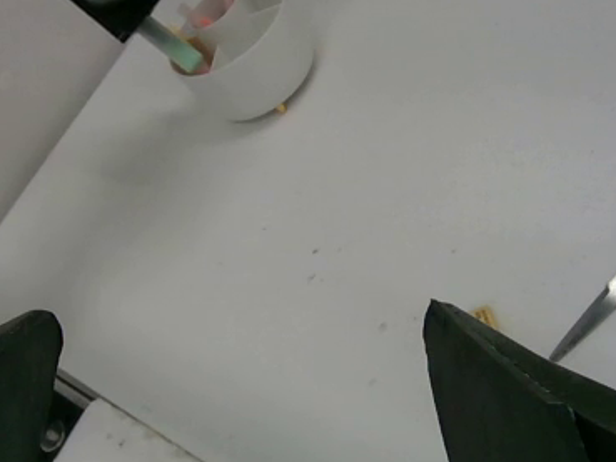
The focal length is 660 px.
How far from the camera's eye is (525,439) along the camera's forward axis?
0.309 ft

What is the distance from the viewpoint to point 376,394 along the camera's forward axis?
497 mm

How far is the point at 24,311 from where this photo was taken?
2.511 feet

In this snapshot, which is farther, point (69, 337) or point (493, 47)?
point (69, 337)

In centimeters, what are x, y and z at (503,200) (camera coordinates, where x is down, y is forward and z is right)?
(-2.4, 53.8, 15.5)

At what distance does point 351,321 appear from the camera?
542 millimetres

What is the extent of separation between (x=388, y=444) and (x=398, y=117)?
314 mm

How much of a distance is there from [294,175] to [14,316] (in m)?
0.387

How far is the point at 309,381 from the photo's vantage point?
530 millimetres

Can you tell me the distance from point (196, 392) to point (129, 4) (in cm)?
35.9

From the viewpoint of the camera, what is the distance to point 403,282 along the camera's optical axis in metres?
0.540

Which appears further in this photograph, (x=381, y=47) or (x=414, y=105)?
(x=381, y=47)

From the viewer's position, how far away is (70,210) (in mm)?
834

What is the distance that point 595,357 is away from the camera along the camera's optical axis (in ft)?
1.444

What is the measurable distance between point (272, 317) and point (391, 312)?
11.2cm

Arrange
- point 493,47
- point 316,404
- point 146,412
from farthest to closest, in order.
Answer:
point 493,47 > point 146,412 > point 316,404

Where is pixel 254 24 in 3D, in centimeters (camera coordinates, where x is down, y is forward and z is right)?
(-21.7, 69.2, -5.7)

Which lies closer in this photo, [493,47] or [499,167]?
[499,167]

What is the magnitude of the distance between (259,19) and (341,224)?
0.812ft

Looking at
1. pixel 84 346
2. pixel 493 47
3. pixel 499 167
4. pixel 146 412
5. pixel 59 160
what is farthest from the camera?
pixel 59 160

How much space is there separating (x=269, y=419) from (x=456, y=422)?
0.420 metres

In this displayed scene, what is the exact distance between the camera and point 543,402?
0.294 ft

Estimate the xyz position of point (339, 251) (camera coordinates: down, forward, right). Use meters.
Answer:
(0.018, 0.587, 0.027)
